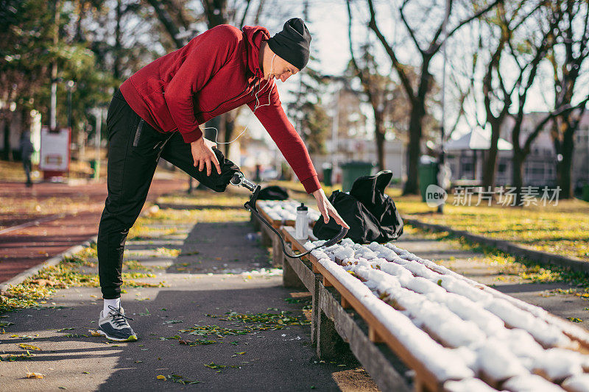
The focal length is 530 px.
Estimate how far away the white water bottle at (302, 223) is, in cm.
478.9
